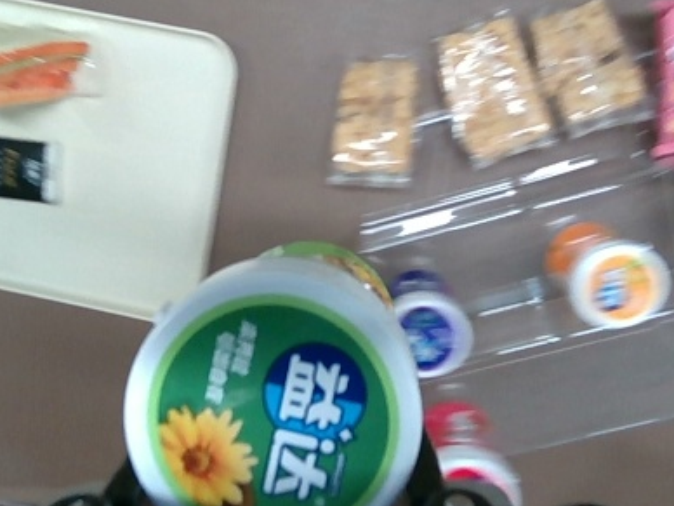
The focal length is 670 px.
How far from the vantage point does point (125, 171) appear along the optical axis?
602 millimetres

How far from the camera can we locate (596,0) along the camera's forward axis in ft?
1.720

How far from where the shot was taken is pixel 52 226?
2.030ft

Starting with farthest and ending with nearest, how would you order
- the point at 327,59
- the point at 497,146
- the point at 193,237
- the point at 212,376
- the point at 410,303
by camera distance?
1. the point at 193,237
2. the point at 327,59
3. the point at 497,146
4. the point at 410,303
5. the point at 212,376

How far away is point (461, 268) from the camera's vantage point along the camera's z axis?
59.7cm

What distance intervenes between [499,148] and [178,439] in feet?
1.476

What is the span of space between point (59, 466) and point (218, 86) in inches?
16.09

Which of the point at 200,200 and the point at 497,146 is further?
the point at 200,200

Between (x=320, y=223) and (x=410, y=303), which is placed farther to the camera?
(x=320, y=223)

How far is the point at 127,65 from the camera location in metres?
0.580

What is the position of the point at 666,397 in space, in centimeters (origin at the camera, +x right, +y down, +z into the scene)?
(29.9, 13.0, 61.4)

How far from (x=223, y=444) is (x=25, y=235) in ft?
1.871

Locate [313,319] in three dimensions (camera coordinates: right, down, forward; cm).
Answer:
(-0.4, 1.2, 12.3)

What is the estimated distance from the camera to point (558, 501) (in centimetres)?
64.5

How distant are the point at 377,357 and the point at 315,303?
15 millimetres

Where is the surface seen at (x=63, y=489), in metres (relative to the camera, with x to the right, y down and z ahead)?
(-0.273, 0.236, 0.680)

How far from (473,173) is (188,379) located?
1.600 ft

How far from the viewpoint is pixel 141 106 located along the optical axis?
58.8 cm

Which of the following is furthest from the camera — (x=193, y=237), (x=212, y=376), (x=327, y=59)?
(x=193, y=237)

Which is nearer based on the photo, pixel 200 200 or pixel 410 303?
pixel 410 303

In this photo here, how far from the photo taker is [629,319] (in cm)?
42.9

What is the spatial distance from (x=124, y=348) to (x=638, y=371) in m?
0.476

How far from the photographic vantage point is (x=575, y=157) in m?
0.567
